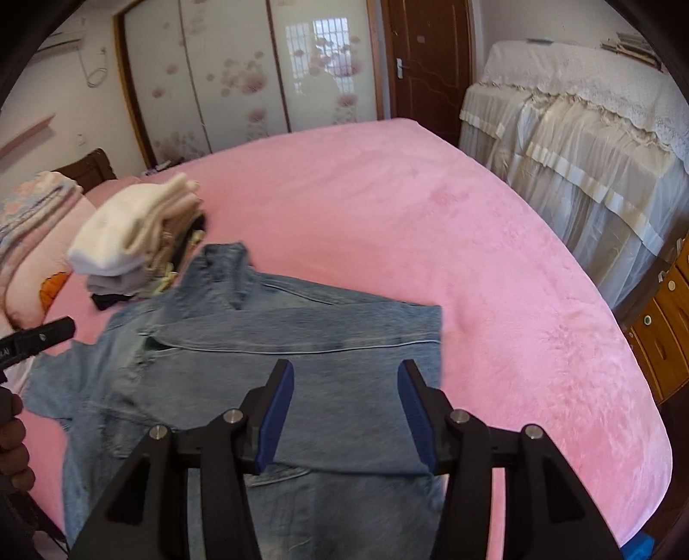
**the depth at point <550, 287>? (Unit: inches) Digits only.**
12.2

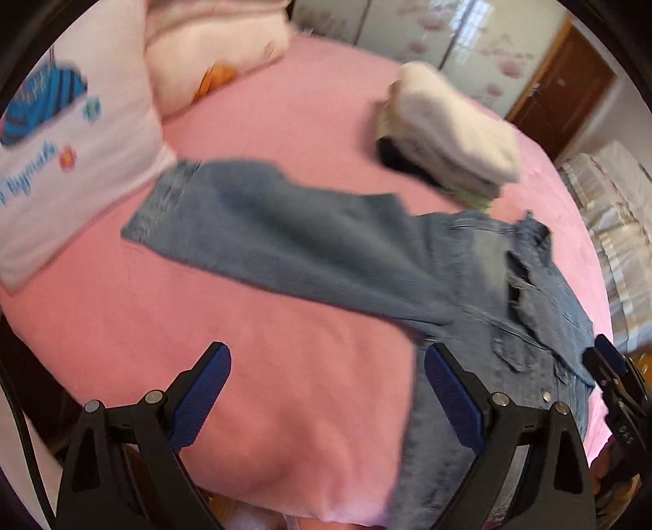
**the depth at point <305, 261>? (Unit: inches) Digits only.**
10.7

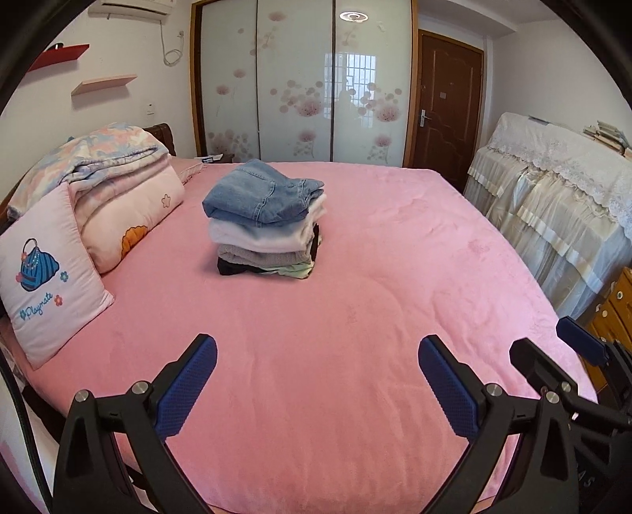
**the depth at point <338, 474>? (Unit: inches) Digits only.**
10.7

